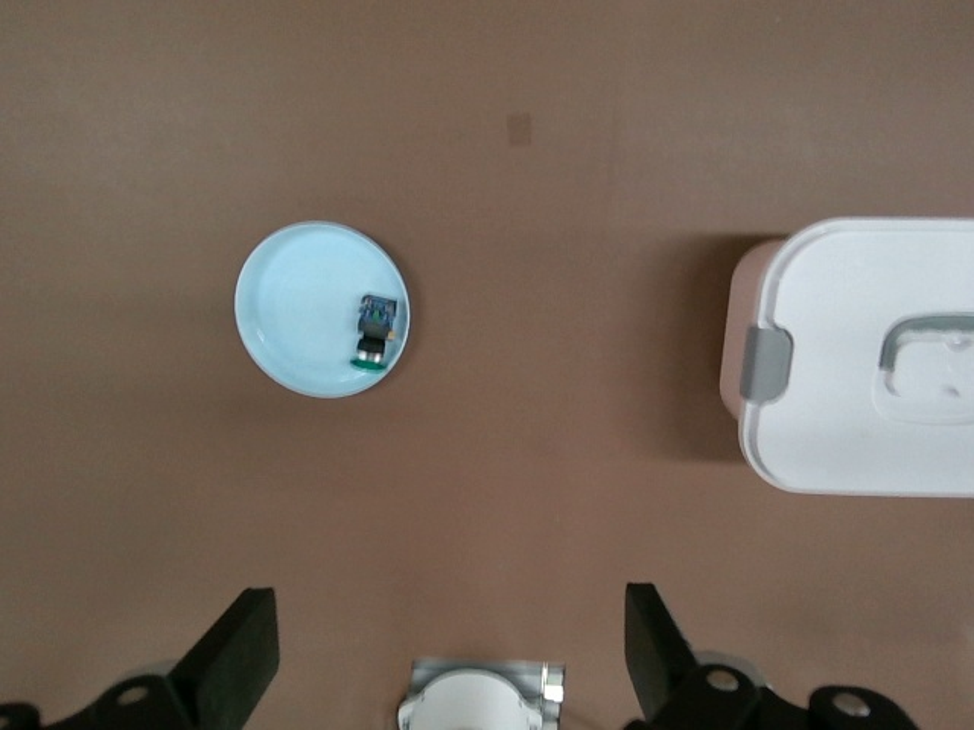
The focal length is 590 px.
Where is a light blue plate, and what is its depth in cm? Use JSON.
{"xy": [302, 282], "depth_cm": 62.6}
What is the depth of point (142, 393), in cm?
66.5
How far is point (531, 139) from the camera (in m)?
0.59
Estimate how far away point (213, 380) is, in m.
0.66
